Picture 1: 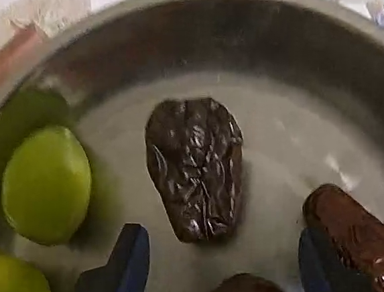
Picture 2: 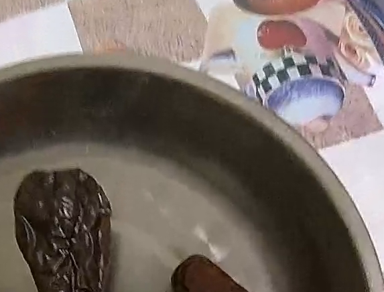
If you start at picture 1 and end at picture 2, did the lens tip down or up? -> up
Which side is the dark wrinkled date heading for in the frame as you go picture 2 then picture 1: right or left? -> right
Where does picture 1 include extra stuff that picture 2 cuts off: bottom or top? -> bottom
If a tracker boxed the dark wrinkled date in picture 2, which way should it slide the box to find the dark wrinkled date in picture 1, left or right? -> right
